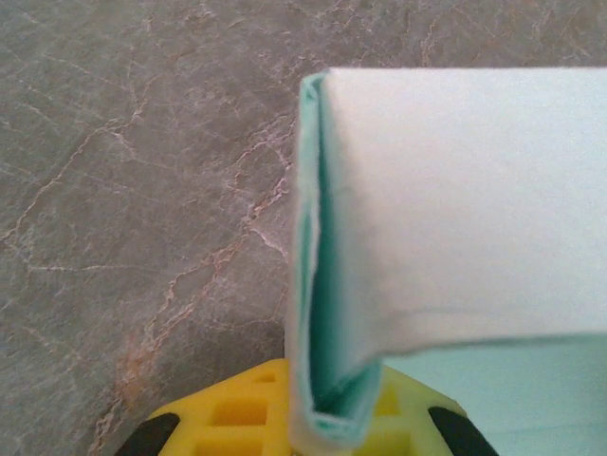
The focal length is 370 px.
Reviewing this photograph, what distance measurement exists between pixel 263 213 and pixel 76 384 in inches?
3.22

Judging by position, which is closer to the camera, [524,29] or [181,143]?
[181,143]

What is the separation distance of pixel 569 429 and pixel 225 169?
16.5cm

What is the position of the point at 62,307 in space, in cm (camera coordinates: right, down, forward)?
(-7.1, 2.4, 11.1)

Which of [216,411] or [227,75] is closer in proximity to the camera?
[216,411]

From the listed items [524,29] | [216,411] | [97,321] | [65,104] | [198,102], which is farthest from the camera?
[524,29]

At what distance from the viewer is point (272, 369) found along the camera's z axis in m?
0.082

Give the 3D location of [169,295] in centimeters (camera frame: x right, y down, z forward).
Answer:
(-4.3, 2.2, 12.3)

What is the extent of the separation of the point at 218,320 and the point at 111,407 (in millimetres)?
39

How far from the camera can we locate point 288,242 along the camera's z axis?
5.72 inches

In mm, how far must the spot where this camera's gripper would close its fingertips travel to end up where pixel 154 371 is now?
50

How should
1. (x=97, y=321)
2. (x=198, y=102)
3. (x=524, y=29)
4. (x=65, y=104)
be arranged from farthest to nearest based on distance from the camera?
(x=524, y=29), (x=198, y=102), (x=65, y=104), (x=97, y=321)

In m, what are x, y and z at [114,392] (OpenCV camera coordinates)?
(-0.054, 0.048, 0.108)

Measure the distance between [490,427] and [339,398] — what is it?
0.322ft

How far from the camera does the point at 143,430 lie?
0.059 meters

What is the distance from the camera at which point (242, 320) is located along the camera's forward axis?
12.8 cm

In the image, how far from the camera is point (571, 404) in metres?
0.142

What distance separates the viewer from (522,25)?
11.27 inches

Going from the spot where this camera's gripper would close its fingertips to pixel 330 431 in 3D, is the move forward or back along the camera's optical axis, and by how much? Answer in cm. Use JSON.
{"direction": "back", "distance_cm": 3.6}

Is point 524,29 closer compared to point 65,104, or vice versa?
point 65,104

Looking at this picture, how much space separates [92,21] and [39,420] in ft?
0.488

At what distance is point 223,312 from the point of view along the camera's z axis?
127mm

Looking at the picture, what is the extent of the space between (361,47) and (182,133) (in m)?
0.119

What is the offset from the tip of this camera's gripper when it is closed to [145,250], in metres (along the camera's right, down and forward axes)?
(-0.053, -0.027, 0.032)

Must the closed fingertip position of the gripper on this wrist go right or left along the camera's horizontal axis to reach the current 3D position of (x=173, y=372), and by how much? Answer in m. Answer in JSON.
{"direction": "left", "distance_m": 0.040}

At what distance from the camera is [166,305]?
12.1 cm

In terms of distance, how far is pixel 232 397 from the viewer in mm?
71
